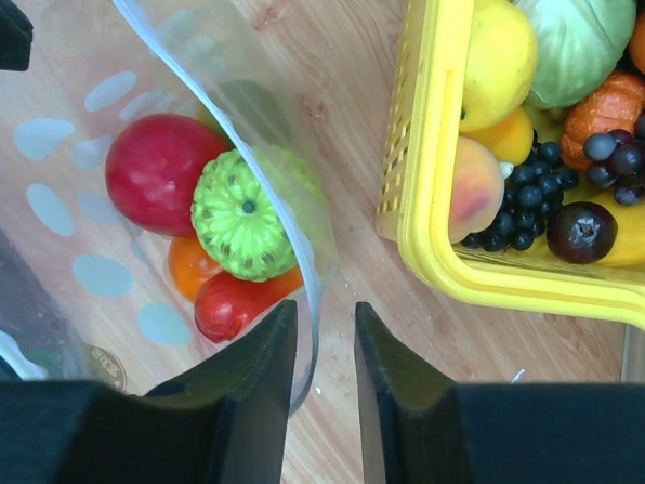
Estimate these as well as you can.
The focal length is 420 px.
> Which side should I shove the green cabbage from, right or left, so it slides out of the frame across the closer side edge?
left
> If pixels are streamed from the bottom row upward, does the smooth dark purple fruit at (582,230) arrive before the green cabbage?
yes
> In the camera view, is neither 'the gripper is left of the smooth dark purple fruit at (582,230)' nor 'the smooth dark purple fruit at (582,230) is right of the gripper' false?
yes
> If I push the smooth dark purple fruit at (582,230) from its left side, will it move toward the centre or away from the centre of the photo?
away from the centre
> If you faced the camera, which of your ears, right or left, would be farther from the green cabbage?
right
